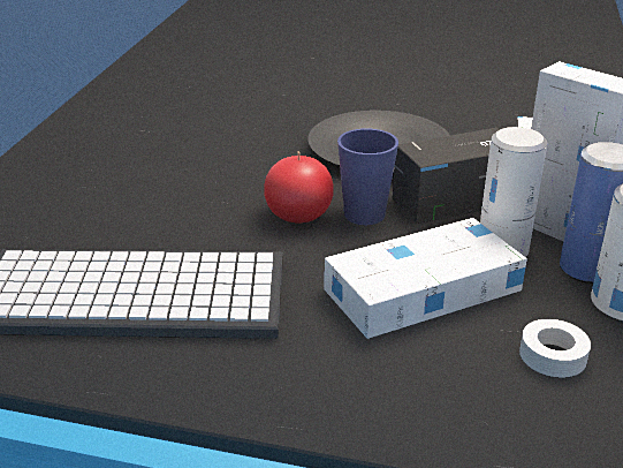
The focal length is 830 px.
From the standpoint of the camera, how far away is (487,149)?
0.94 m

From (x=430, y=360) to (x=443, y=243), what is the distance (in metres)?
0.14

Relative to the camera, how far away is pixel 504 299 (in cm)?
82.0

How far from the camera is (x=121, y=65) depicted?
1.38m

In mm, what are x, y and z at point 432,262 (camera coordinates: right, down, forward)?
(116, 27, 803)

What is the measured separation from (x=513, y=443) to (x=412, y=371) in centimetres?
10.7

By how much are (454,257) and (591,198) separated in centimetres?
13.8

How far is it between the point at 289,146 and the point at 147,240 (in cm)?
28.1

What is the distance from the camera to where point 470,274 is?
0.79m

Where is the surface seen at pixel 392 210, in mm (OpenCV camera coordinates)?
(93, -27, 965)

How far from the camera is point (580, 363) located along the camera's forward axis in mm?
723

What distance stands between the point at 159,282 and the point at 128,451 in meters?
0.37

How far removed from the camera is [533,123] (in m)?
0.88

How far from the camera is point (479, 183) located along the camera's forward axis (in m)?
0.94

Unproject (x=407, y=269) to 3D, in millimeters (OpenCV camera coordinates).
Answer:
(91, 33, 793)

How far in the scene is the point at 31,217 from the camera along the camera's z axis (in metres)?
0.95

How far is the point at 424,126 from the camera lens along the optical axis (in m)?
1.13
